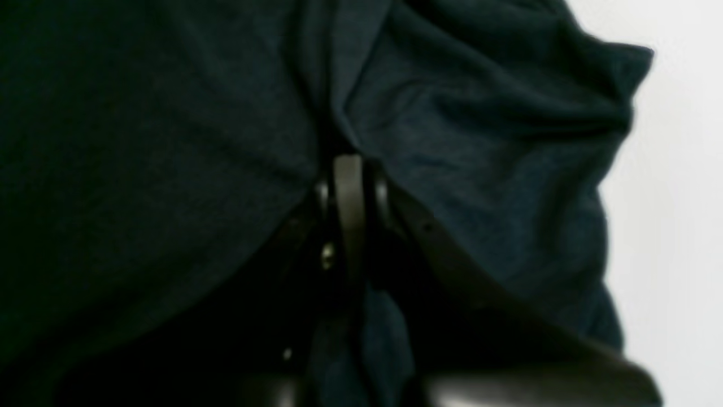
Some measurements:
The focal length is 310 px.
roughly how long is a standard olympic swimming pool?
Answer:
it's 50 metres long.
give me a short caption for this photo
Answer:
dark folded fabric up close
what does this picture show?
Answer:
it's a close-up of dark bluish-green cloth with folds and creases, lying against a whitish background.
Give me the range from the camera to the spot at column 8, row 220. Round it.
Answer:
roughly 10 centimetres
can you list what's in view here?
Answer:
there's dark, crumpled fabric and a plain pale surface behind it.
How far away does the point at column 480, row 142 sit from the point where this was shot? Round it.
Answer:
roughly 14 centimetres
